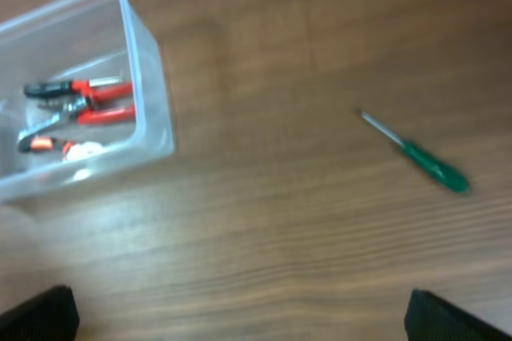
1. how far is the screwdriver at x=443, y=172 off the gripper centerline, left or right, in cm? Reply in plain English.
20 centimeters to the right to line up with the screwdriver at x=443, y=172.
2. need to line up on the container at x=82, y=39, how much each way
In cm, please. Reply in plain English.
About 20 centimeters to the left and 6 centimeters up.
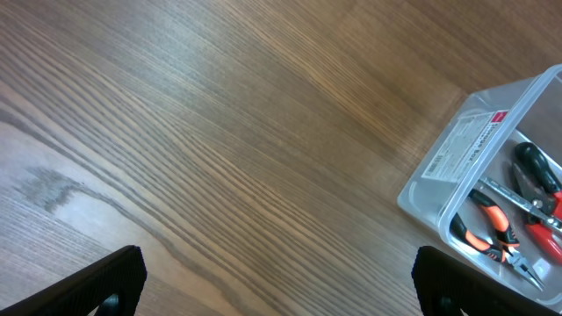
3. how far is the label at x=459, y=152 off the gripper centerline, left or right, in cm? Reply in plain English.
17 centimeters to the right to line up with the label at x=459, y=152.
4. need to line up on the container at x=507, y=114, how much each way
In cm, please. Reply in plain English.
About 19 centimeters to the right and 0 centimeters up.
